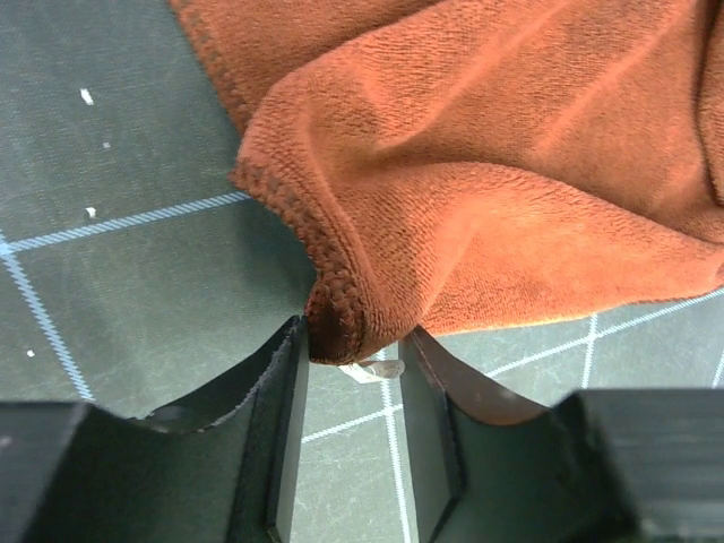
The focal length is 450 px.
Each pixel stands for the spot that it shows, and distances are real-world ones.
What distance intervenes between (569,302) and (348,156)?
116mm

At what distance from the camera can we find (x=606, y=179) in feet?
0.567

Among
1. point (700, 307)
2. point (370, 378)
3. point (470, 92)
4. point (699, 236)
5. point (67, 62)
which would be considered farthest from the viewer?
point (700, 307)

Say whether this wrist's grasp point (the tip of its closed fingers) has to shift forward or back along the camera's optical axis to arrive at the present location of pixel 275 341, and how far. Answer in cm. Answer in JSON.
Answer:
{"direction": "back", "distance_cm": 3.2}

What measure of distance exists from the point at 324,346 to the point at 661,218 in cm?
15.2

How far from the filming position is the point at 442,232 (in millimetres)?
136

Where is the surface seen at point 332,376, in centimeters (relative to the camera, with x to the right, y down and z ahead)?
(-1.2, 4.1, 17.8)

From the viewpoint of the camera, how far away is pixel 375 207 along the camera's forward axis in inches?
5.06

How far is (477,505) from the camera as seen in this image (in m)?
0.062

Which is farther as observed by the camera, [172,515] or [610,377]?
[610,377]

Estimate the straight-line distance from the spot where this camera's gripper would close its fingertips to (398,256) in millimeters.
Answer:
33

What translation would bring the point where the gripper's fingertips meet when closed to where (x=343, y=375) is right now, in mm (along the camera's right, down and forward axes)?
(-5, 23, 30)

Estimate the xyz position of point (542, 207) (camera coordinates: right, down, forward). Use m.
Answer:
(0.061, -0.023, 0.151)

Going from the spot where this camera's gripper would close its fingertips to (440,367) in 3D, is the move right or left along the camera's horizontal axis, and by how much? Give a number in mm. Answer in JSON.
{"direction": "right", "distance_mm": 20}

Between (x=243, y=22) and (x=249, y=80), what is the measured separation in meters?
0.015

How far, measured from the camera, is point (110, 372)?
0.148m

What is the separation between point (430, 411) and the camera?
0.086 metres

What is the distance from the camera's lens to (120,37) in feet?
0.366

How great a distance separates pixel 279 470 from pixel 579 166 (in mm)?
148

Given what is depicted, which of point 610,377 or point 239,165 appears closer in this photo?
point 239,165

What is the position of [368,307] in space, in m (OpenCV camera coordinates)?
(0.001, 0.009, 0.124)

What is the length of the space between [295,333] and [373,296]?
0.024 m

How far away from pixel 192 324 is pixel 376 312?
0.066 metres

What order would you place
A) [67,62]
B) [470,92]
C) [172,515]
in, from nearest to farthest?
[172,515]
[67,62]
[470,92]

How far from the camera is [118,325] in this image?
142 mm

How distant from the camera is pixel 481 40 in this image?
4.95 inches

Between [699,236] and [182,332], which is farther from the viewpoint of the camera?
[699,236]
